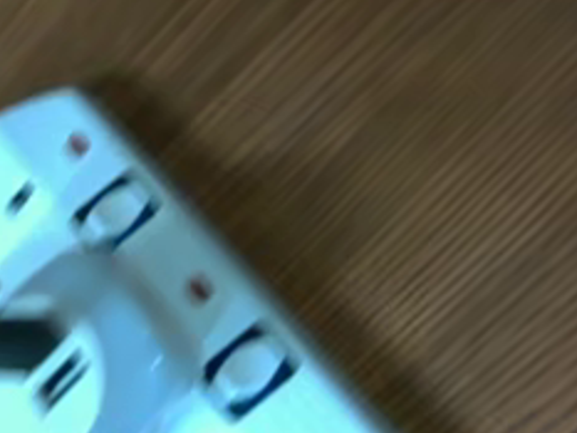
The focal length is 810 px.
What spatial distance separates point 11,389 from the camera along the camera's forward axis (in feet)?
0.559

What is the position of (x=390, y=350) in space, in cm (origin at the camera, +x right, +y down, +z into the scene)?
(2.4, 3.3, 20.8)

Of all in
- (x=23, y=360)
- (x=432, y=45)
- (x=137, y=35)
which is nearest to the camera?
(x=23, y=360)

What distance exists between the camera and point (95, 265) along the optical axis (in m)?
0.179

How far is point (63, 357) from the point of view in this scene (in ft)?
0.553

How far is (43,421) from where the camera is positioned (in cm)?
16.8

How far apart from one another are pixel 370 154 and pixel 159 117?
0.062 metres

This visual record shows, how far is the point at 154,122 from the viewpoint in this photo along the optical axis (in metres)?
0.234

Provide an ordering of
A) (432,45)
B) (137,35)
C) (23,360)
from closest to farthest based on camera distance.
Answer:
(23,360), (432,45), (137,35)

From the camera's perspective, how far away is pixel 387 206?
21.3cm

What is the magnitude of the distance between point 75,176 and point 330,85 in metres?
0.072

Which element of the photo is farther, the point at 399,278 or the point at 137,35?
the point at 137,35

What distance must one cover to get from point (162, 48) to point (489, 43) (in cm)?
8.8

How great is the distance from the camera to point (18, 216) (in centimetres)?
21.5

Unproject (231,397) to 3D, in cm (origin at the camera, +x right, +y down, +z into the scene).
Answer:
(-1.4, 4.3, 19.4)

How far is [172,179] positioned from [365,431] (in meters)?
0.087

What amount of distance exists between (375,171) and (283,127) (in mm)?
28

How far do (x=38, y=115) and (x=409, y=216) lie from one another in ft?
0.344

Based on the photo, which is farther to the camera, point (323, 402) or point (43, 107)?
point (43, 107)

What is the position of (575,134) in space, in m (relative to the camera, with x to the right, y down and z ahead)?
(0.063, -0.019, 0.202)

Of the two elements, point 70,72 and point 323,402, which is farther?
point 70,72

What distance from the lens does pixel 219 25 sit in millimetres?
231

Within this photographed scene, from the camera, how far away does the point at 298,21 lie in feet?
0.737
